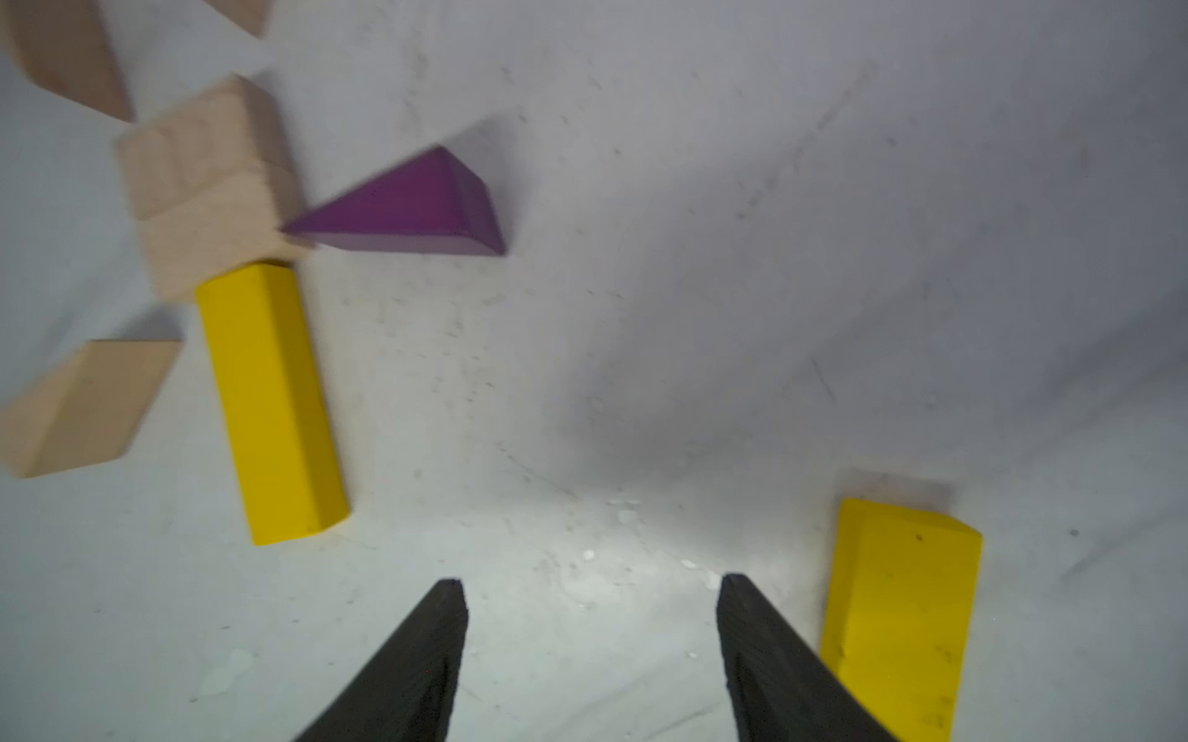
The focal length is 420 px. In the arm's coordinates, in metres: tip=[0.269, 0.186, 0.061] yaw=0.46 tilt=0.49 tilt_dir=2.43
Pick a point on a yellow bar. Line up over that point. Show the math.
Yellow bar: at (249, 305)
Going straight down, the gripper lands at: (617, 523)
Gap right in the picture ≈ -0.131 m
Gap up in the picture ≈ 0.068 m
Picture right, in the arm's axes = (cos(yaw), sin(yaw)) = (cos(0.46), sin(0.46)) = (0.896, 0.444)
Picture up, in the arm's axes = (-sin(yaw), cos(yaw)) = (-0.444, 0.896)
Move = gap right × picture right + gap up × picture up = -0.131 × (0.896, 0.444) + 0.068 × (-0.444, 0.896) = (-0.148, 0.003) m
Goal = tip + move = (0.269, 0.186) + (-0.148, 0.003) = (0.121, 0.189) m
Distance to move = √((-0.148)² + 0.003²) = 0.148 m
Lined up before the move (within 0.02 m)? 0.148 ≥ 0.02, so no
